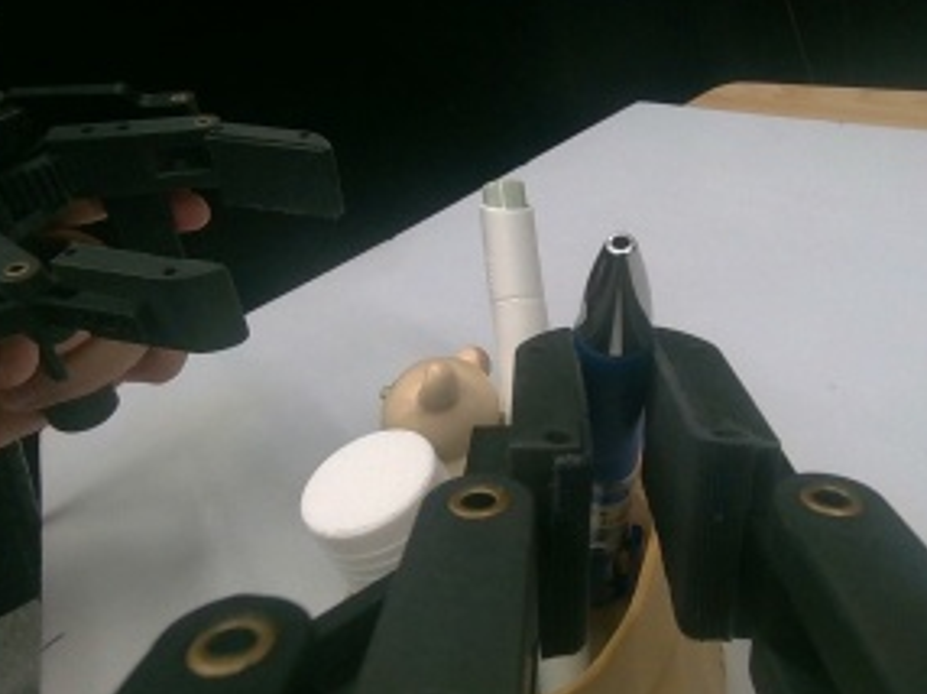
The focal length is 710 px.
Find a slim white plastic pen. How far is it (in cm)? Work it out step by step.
Pixel: (507, 215)
Edges: (492, 301), (544, 295)
Size in the image = sqrt((544 - 492)**2 + (301 - 295)**2) = 52 px
Actual size ~ 1.3 cm
Distance = focal length * actual size / size in the image = 710 * 1.3 / 52 = 17.8 cm
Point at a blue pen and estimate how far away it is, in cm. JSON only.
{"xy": [614, 332], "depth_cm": 9.5}
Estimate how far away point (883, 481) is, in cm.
22.1
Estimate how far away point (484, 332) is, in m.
0.368
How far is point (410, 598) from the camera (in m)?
0.055
